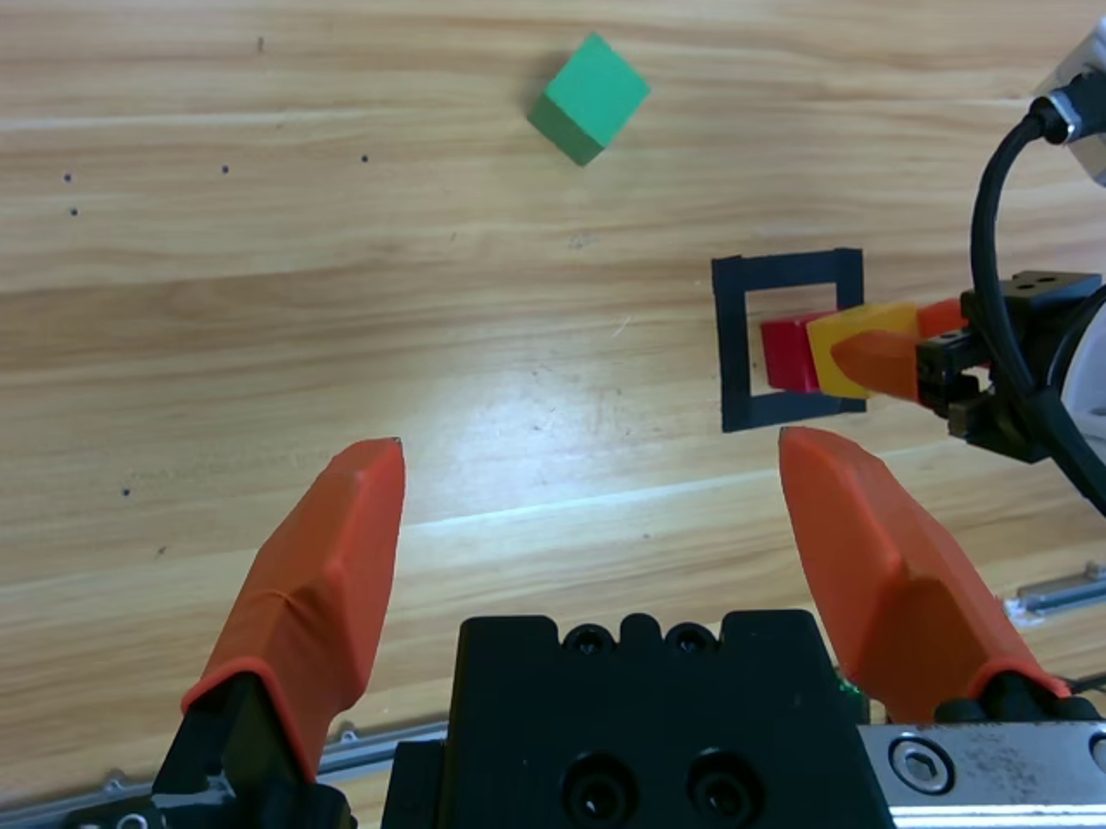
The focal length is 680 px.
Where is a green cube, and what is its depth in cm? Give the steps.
Position in the image: (588, 97)
Edges: (553, 142), (625, 60)
Span in the image = √((625 - 553)² + (142 - 60)²) = 109 px
Physical span ≈ 5.3 cm
Depth = focal length × physical span / span in the image = 680 × 5.3 / 109 = 33.1 cm
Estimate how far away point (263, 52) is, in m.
0.329
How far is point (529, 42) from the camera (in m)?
0.358
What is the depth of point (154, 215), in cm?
32.6
